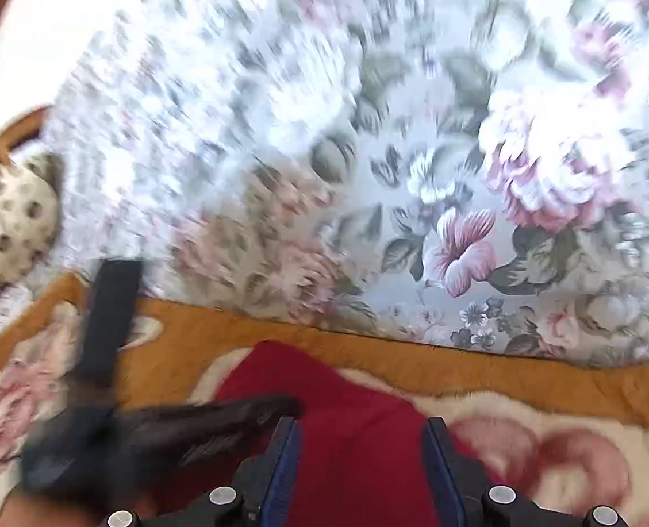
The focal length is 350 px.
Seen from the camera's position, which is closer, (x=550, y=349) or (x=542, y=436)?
(x=542, y=436)

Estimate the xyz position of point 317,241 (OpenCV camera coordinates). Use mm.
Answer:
(-6, -21, 324)

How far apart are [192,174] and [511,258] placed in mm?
358

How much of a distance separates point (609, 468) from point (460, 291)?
0.173 meters

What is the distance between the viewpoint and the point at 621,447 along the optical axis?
14.0 centimetres

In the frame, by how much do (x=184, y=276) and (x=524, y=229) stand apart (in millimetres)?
387

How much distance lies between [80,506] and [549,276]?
0.309 m

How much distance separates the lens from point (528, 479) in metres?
0.151

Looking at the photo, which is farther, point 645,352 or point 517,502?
point 645,352

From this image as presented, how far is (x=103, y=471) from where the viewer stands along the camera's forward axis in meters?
0.103

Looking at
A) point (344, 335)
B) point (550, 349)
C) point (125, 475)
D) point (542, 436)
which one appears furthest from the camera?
point (344, 335)

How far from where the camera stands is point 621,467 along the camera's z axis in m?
0.128

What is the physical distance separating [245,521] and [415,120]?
29.1 centimetres

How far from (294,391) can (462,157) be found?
0.219 metres

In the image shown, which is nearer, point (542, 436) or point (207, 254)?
point (542, 436)

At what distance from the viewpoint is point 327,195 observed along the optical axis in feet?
1.034

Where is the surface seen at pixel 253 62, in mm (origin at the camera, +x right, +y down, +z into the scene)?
(-82, -230, 349)

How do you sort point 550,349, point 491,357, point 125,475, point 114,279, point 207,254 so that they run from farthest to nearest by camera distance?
1. point 207,254
2. point 491,357
3. point 550,349
4. point 114,279
5. point 125,475

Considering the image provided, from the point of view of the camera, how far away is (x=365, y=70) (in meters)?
0.292

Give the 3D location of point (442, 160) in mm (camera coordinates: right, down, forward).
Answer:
(90, -85, 263)

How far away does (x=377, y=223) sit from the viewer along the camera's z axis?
0.294 m

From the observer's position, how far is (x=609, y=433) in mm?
153

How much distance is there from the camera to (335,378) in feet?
0.819
